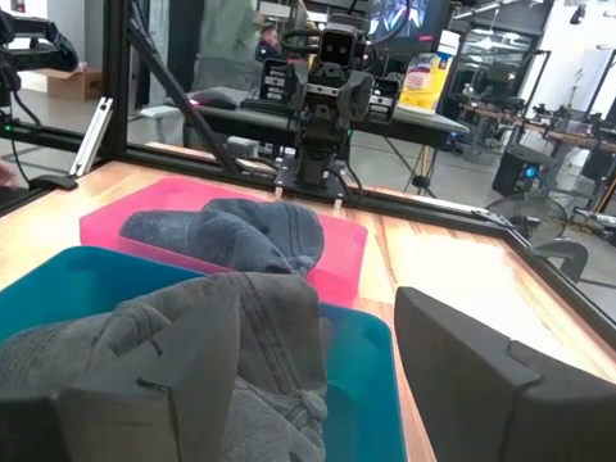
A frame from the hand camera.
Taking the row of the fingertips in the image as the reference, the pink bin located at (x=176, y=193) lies above it.
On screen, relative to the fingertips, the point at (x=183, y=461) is lower.
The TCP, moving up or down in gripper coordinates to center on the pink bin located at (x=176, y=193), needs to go 3 inches down.
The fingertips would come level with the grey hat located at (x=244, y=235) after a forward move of 9 inches.
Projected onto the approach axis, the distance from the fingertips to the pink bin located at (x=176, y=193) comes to 16 inches.
